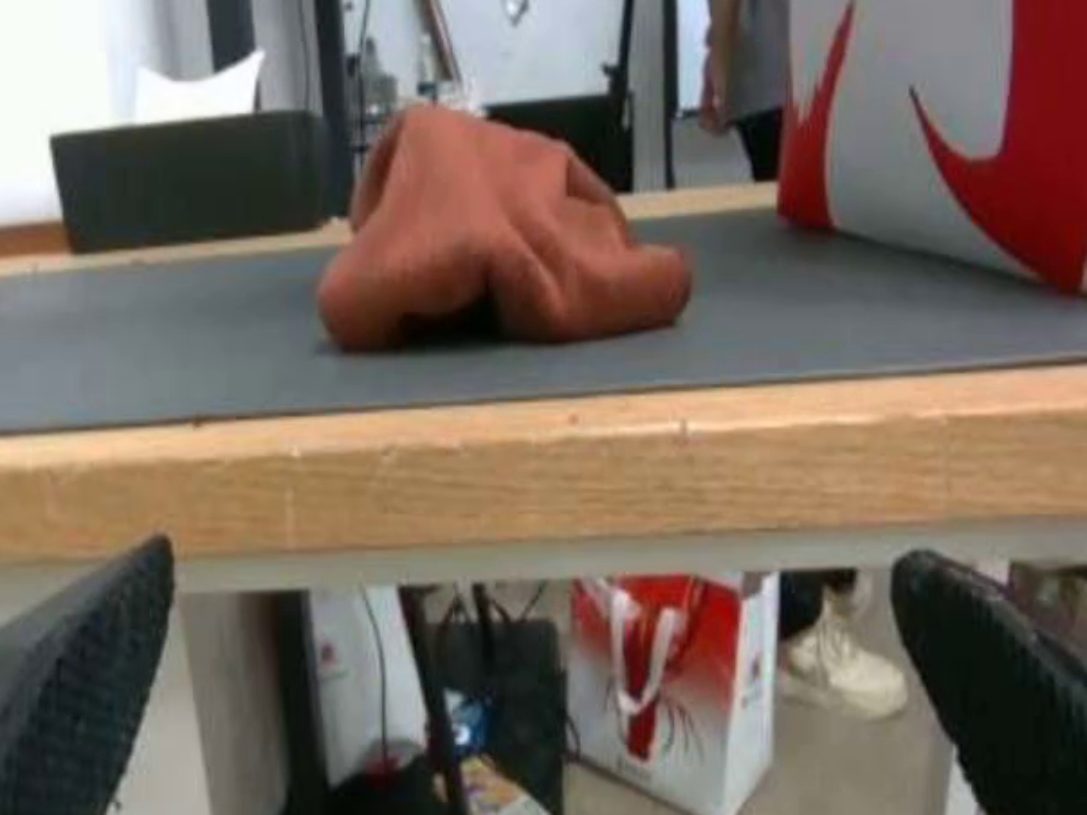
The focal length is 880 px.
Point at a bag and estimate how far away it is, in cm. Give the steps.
Position in the image: (671, 660)
Edge pixels: (568, 702), (772, 702)
Size in pixels = 772 - 568 = 204 px
Physical size ~ 32.8 cm
Distance from the camera = focal length * physical size / size in pixels = 880 * 32.8 / 204 = 141.5 cm
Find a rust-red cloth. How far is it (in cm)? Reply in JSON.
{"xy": [473, 210], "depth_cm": 30.4}
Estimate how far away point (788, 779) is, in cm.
145.9
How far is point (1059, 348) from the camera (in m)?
0.246
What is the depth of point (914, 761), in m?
1.457
